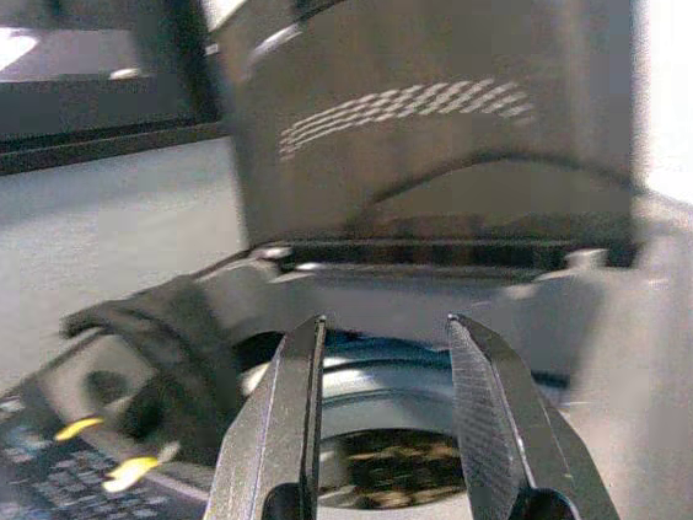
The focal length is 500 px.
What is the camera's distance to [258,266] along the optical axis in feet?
1.81

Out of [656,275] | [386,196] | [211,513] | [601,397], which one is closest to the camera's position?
[211,513]

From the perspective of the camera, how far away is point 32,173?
1.935ft

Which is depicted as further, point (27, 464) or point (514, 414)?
point (27, 464)

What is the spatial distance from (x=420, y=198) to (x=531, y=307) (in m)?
0.16

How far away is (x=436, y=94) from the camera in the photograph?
42.4 cm

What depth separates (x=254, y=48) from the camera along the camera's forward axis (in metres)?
0.50

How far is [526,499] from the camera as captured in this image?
0.223 feet

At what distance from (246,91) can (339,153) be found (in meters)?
0.13

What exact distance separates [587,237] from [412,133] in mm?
175

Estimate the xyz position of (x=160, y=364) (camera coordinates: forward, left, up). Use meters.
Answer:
(0.442, 0.167, -0.094)

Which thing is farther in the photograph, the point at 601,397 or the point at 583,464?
the point at 601,397

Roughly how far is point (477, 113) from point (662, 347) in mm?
232

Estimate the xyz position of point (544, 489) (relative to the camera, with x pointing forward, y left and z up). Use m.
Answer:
(0.066, -0.026, -0.031)

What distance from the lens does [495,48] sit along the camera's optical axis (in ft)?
1.25

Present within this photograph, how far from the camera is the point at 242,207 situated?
2.060ft

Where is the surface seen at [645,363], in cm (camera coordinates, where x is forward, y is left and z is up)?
(25.1, -15.0, -5.2)

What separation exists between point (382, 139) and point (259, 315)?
23.7cm

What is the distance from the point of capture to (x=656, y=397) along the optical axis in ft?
0.76

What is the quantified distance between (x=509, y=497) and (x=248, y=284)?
502 millimetres

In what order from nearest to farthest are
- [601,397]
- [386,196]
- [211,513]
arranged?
[211,513] < [601,397] < [386,196]

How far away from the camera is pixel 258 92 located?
52.8 cm
